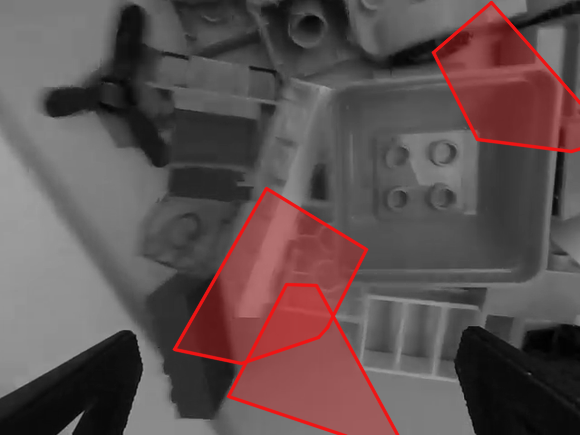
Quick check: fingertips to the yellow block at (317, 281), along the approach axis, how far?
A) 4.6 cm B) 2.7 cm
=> A
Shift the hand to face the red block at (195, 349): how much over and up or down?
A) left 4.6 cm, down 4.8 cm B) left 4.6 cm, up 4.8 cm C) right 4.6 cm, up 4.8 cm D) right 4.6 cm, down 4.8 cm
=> A
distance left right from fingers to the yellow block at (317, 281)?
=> right 0.7 cm
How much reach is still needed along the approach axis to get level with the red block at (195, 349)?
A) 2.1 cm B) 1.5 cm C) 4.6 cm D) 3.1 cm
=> C
